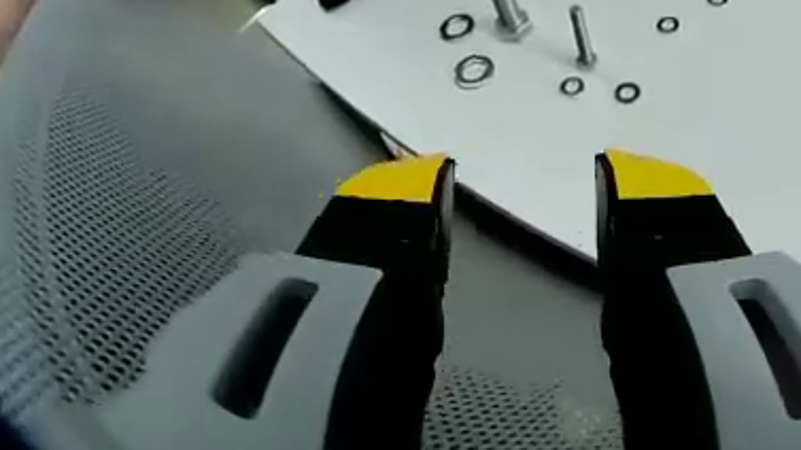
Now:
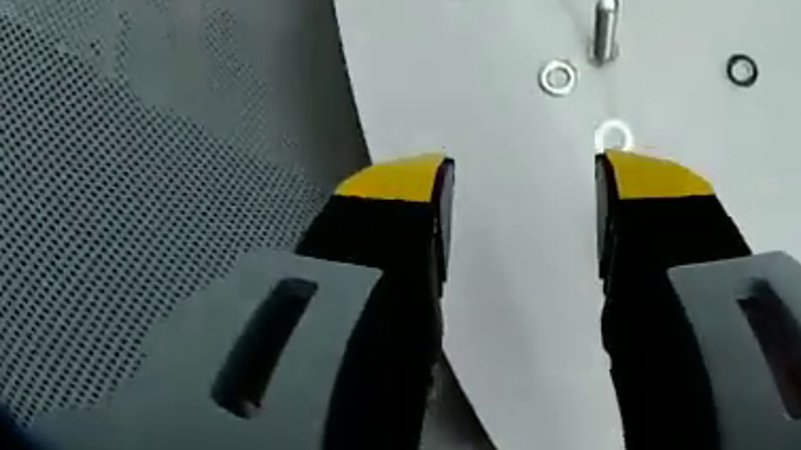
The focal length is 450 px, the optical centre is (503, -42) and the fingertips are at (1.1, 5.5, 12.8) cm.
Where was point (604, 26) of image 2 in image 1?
[581, 32]
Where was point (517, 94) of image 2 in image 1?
[550, 108]
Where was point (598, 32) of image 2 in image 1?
[579, 42]
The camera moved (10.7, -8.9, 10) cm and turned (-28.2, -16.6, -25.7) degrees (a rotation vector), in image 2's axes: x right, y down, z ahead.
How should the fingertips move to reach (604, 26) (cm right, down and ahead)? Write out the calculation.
Match in image 1: (581, 32)
Lens distortion: small
Corrected for the turn = (581, 32) rotated by (28.2, 16.6, 25.7) degrees = (735, -130)
Parallax in y = -130 - 26 = -156 px
Pixels from centre = -130 - (-42) = -88 px
Depth = (focal length × move down - pixels from centre × move ahead) / parallax = (450 × (-8.9) - (-88) × 10) / (-156) = (-4005 - (-880)) / (-156) = -3125 / (-156) = 20.0 cm
Right of the camera = (x - centre x) × depth / focal length = (604 - 503) × 20.0 / 450 = 4.5 cm
Down from the camera = (y - centre y) × depth / focal length = (26 - (-42)) × 20.0 / 450 = 3.0 cm
Offset = (right, down, depth) - fingertips = (4.5, 3.0, 20.0) - (1.1, 5.5, 12.8) = (3.4, -2.5, 7.2) cm
If I closed now, would that point be between the fingertips? no
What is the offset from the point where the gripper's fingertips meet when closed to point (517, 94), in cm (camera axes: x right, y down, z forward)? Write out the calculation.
Match in image 1: (550, 108)
Lens distortion: small
Corrected for the turn = (550, 108) rotated by (28.2, 16.6, 25.7) degrees = (659, -76)
Parallax in y = -76 - 94 = -170 px
Pixels from centre = -76 - (-42) = -34 px
Depth = (focal length × move down - pixels from centre × move ahead) / parallax = (450 × (-8.9) - (-34) × 10) / (-170) = (-4005 - (-340)) / (-170) = -3665 / (-170) = 21.6 cm
Right of the camera ≈ 0.7 cm
Down from the camera ≈ 6.8 cm
Offset = (right, down, depth) - fingertips = (0.7, 6.8, 21.6) - (1.1, 5.5, 12.8) = (-0.4, 1.3, 8.8) cm
If I closed now, would that point be between the fingertips? no
